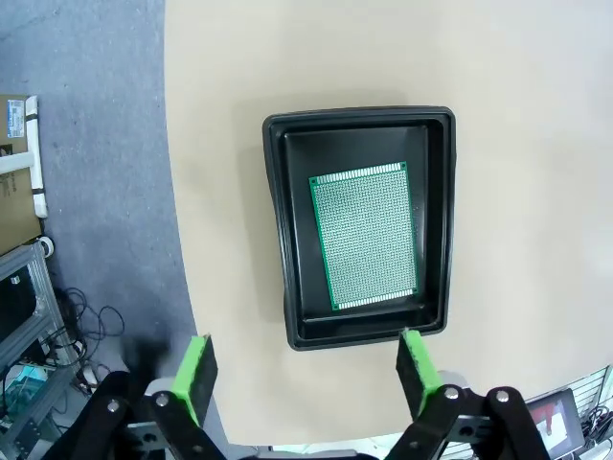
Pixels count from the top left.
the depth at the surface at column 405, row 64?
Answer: Estimated at 245 millimetres.
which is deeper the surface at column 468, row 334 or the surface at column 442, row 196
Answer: My answer is the surface at column 468, row 334.
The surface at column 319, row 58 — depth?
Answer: Depth: 242 millimetres.
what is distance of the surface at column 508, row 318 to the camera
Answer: 323 millimetres, roughly.
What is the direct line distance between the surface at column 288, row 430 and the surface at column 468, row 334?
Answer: About 227 millimetres.
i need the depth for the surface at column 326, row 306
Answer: It's 301 millimetres away.
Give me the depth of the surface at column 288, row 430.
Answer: Approximately 352 millimetres.
